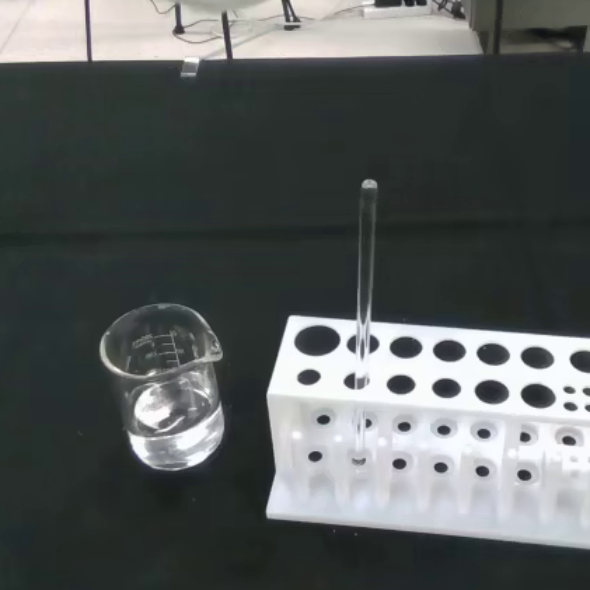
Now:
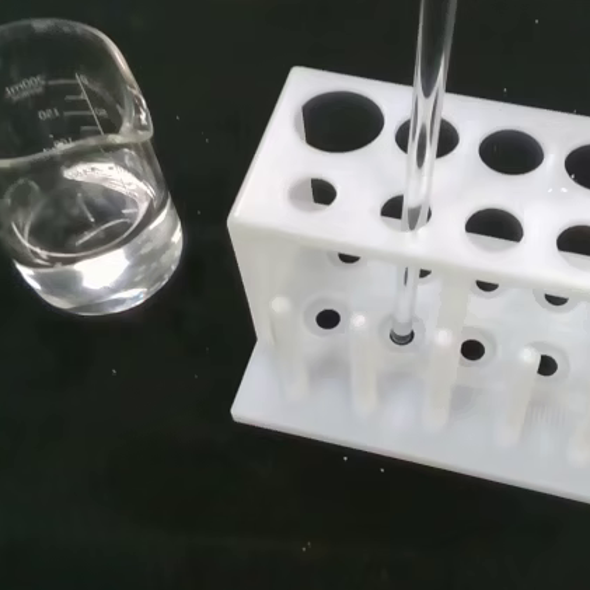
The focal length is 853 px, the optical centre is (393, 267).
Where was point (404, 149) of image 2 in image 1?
[353, 350]
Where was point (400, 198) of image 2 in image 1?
[353, 374]
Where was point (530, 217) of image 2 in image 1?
[418, 377]
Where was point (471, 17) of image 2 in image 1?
[380, 279]
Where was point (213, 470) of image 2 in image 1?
[259, 545]
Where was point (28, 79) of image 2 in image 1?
[145, 336]
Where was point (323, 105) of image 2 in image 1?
[307, 333]
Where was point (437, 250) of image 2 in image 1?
[374, 396]
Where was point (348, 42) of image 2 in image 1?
[308, 300]
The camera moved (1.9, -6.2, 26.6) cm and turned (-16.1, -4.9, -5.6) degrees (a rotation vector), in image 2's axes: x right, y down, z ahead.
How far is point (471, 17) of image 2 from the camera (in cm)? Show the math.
Same point in image 1: (380, 279)
Lens distortion: small
Without the rotation = (380, 279) rotated by (16.1, 4.9, 5.6) degrees = (465, 36)
Parallax in y = 36 − 17 = 19 px
Pixels from centre = 36 − 267 = -231 px
Depth = (focal length × move down − pixels from centre × move ahead) ÷ parallax = (853 × (-6.2) − (-231) × 26.6) ÷ 19 = (-5288.6 − (-6144.6)) ÷ 19 = 856 ÷ 19 = 45.1 cm
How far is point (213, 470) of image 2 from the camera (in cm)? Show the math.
Same point in image 1: (259, 545)
Lens distortion: small
Without the rotation = (259, 545) rotated by (16.1, 4.9, 5.6) degrees = (324, 285)
Parallax in y = 285 − 470 = -185 px
Pixels from centre = 285 − 267 = 18 px
Depth = (focal length × move down − pixels from centre × move ahead) ÷ parallax = (853 × (-6.2) − 18 × 26.6) ÷ (-185) = (-5288.6 − 478.8) ÷ (-185) = -5767.4 ÷ (-185) = 31.2 cm
